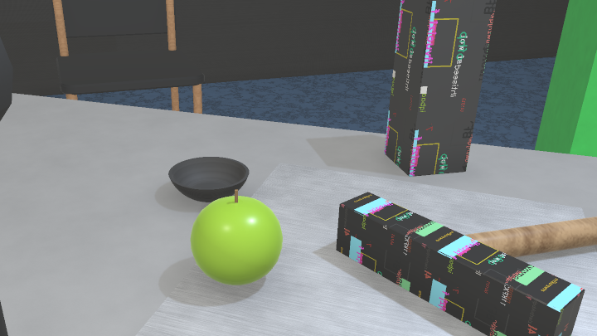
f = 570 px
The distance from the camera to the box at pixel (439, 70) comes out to 60.3 cm.
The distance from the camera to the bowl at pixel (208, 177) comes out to 60.9 cm.
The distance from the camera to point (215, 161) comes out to 61.3 cm.
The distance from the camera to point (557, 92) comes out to 231.4 cm.
